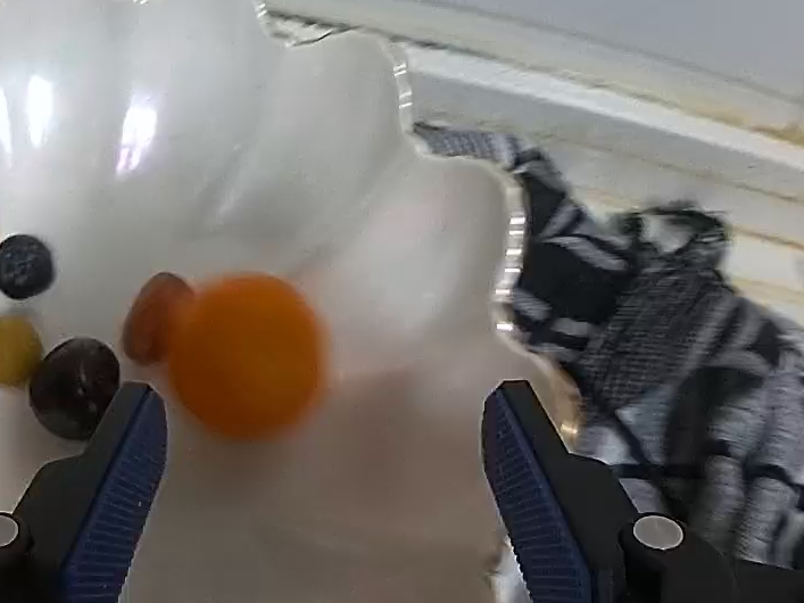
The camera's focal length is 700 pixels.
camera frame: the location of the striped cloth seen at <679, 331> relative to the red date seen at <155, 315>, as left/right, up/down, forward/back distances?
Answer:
158 millimeters to the right / 5 millimeters down / 12 millimeters back
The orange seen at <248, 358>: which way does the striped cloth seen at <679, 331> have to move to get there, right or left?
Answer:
Left
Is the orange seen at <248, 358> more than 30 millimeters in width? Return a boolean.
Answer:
True
